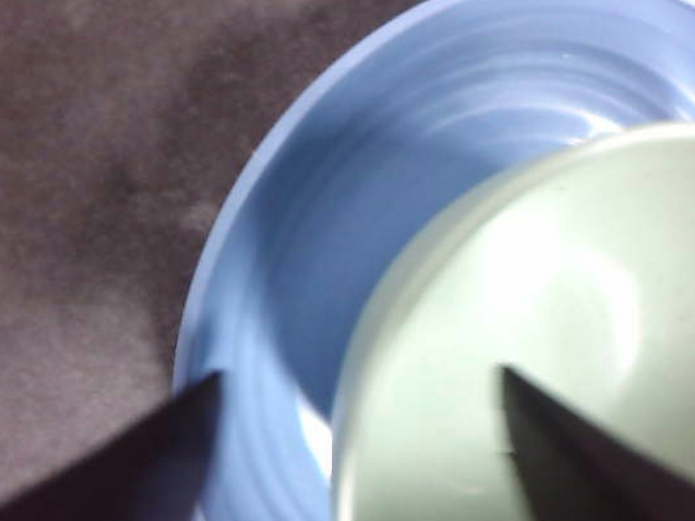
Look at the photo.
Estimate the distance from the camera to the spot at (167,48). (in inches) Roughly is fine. 5
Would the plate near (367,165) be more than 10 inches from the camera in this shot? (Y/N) N
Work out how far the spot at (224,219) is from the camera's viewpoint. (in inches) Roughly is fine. 5
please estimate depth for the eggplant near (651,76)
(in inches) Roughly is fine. Not found
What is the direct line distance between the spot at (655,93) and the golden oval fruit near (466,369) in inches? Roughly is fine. Not visible
